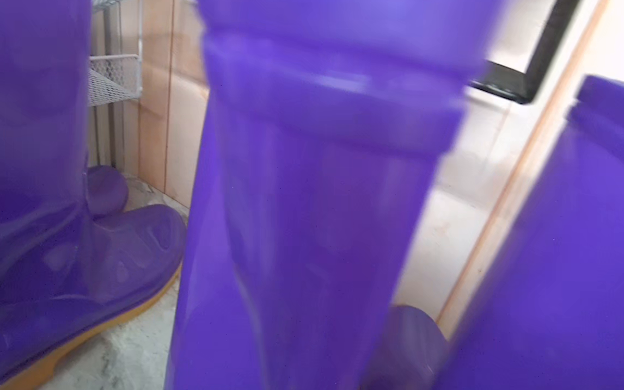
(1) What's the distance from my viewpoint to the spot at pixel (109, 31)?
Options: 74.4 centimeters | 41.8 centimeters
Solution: 41.8 centimeters
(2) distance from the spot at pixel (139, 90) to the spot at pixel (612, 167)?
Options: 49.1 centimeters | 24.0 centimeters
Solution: 49.1 centimeters
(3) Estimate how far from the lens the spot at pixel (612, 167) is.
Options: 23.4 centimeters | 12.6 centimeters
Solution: 12.6 centimeters
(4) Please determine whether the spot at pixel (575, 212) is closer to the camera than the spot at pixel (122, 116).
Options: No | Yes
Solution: Yes
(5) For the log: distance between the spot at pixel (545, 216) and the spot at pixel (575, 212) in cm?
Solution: 1.1 centimeters
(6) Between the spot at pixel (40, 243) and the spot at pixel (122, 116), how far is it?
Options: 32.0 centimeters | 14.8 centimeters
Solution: 32.0 centimeters
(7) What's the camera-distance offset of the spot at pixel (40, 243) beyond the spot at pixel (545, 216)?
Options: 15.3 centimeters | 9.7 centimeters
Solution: 9.7 centimeters
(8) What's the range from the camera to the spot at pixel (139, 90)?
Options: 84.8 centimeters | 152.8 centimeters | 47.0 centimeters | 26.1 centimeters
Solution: 47.0 centimeters
